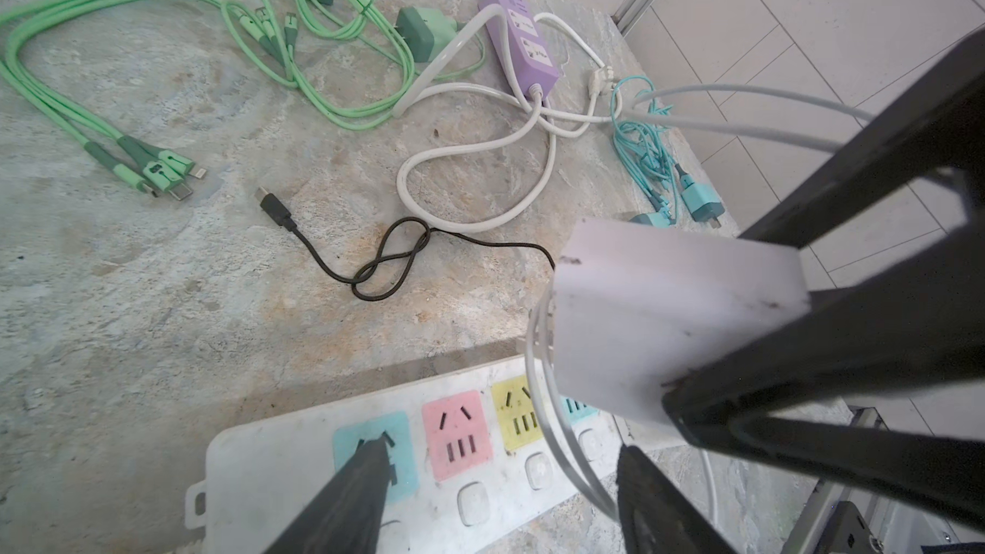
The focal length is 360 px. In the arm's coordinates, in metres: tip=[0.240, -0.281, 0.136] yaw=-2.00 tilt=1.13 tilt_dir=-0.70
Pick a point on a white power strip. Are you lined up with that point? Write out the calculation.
White power strip: pixel (268, 466)
Where the gripper would land if it went straight down: (374, 490)
Offset right in the image ≈ -0.051 m
Offset up in the image ≈ 0.005 m
Image right, in the arm's axes = (cos(yaw), sin(yaw)) = (cos(-2.00), sin(-2.00)) = (-0.416, -0.909)
Image up, in the arm's axes = (-sin(yaw), cos(yaw)) = (0.909, -0.416)
Move = offset right * image right + offset up * image up = -0.051 * (-0.416, -0.909) + 0.005 * (0.909, -0.416) = (0.026, 0.044) m
New position = tip + move = (0.240, -0.281) + (0.026, 0.044) = (0.266, -0.237) m
Length of the move = sqrt(0.026^2 + 0.044^2) = 0.051 m
Lined up (within 0.02 m)? 0.051 >= 0.02, so no
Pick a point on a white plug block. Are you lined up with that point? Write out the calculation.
White plug block: pixel (664, 308)
Where the gripper would land if it went straight down: (374, 490)
Offset right in the image ≈ 0.016 m
Offset up in the image ≈ 0.023 m
Image right, in the arm's axes = (cos(yaw), sin(yaw)) = (cos(-2.00), sin(-2.00)) = (-0.416, -0.909)
Image up, in the arm's axes = (-sin(yaw), cos(yaw)) = (0.909, -0.416)
Move = offset right * image right + offset up * image up = 0.016 * (-0.416, -0.909) + 0.023 * (0.909, -0.416) = (0.014, -0.024) m
New position = tip + move = (0.240, -0.281) + (0.014, -0.024) = (0.254, -0.305) m
Length of the move = sqrt(0.014^2 + (-0.024)^2) = 0.028 m
Lined up (within 0.02 m)? 0.028 >= 0.02, so no
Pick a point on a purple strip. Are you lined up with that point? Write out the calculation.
Purple strip: pixel (519, 32)
Where the gripper would land if it went straight down: (374, 490)
Offset right in the image ≈ 0.071 m
Offset up in the image ≈ 0.399 m
Image right, in the arm's axes = (cos(yaw), sin(yaw)) = (cos(-2.00), sin(-2.00)) = (-0.416, -0.909)
Image up, in the arm's axes = (-sin(yaw), cos(yaw)) = (0.909, -0.416)
Move = offset right * image right + offset up * image up = 0.071 * (-0.416, -0.909) + 0.399 * (0.909, -0.416) = (0.333, -0.231) m
New position = tip + move = (0.240, -0.281) + (0.333, -0.231) = (0.573, -0.512) m
Length of the move = sqrt(0.333^2 + (-0.231)^2) = 0.405 m
Lined up (within 0.02 m)? 0.405 >= 0.02, so no
